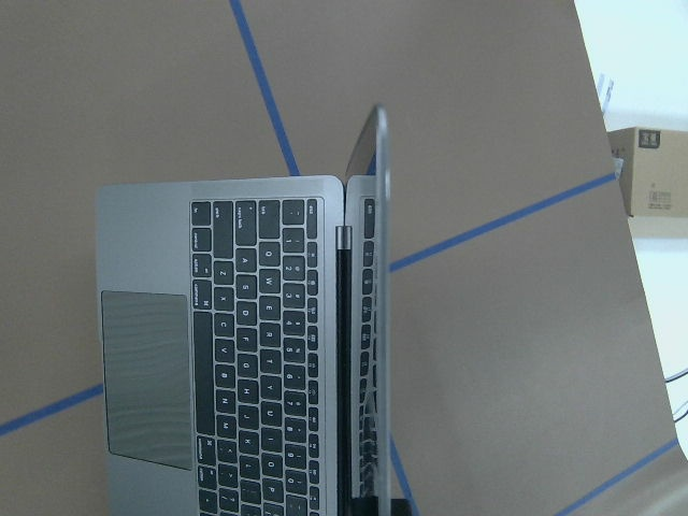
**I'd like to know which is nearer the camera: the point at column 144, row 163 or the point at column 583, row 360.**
point at column 144, row 163

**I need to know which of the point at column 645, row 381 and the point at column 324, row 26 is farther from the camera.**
point at column 645, row 381

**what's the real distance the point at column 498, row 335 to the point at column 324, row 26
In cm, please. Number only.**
40.0

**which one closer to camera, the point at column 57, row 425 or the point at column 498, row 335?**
point at column 57, row 425

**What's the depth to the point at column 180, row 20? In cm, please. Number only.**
47.6

